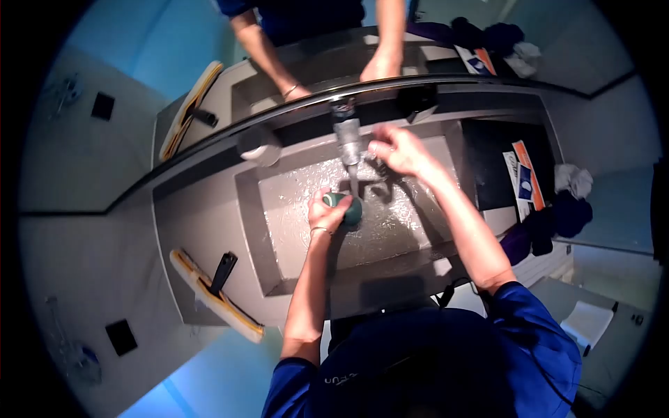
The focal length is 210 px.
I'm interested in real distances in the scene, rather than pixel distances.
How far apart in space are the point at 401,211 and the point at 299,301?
381 millimetres

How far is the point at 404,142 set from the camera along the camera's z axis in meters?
0.31

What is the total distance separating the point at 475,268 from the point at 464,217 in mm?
87

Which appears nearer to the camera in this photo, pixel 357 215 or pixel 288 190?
pixel 357 215

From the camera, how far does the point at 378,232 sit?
0.60 metres

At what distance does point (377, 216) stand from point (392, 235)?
68 millimetres

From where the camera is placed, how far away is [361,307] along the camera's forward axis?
465mm

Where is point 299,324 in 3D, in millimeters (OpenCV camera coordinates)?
(-78, 196, 327)

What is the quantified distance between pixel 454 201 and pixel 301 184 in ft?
1.44

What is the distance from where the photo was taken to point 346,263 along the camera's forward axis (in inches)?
23.47

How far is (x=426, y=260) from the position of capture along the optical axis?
0.58 metres

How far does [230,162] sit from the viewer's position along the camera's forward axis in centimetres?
59.9

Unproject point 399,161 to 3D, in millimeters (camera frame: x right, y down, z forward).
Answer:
(86, -78, 319)

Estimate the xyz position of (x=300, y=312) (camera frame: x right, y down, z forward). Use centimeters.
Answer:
(-7.7, 17.8, 34.2)

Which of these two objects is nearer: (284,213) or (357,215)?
(357,215)

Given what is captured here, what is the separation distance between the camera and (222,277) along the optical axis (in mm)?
445

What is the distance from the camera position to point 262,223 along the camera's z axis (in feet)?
1.87

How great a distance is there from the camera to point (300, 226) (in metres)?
0.61

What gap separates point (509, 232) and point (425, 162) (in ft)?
1.24

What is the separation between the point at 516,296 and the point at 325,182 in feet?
1.76
